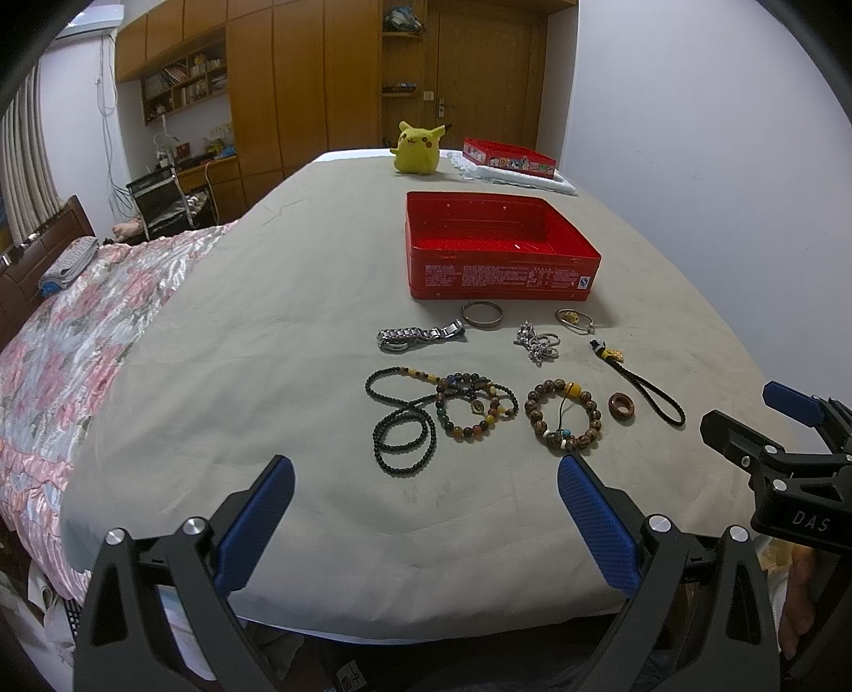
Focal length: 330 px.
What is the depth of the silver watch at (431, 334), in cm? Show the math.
Actual size ≈ 9.1 cm
Opposite edges: (378, 343), (465, 330)
Apparent size = √((465 - 378)² + (343 - 330)²) = 88 px
Depth = focal length · actual size / apparent size = 330 · 9.1 / 88 = 34.1 cm
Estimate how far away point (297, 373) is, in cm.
30.1
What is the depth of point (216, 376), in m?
0.29
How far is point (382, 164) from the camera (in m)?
0.93
